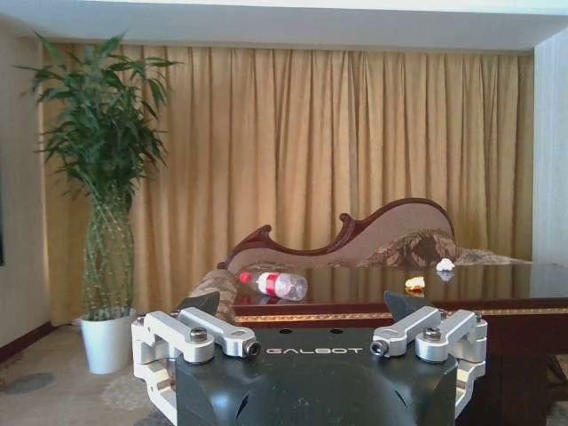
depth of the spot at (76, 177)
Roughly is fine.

2.2 m

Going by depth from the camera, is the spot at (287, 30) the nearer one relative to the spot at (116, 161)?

no

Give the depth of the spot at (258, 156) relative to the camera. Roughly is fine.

3.0 m

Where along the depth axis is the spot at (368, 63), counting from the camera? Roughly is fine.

3.0 m

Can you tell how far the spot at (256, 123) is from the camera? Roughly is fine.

3.0 m

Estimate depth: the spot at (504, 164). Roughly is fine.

3.2 m

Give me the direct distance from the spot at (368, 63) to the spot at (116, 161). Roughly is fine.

2.2 m

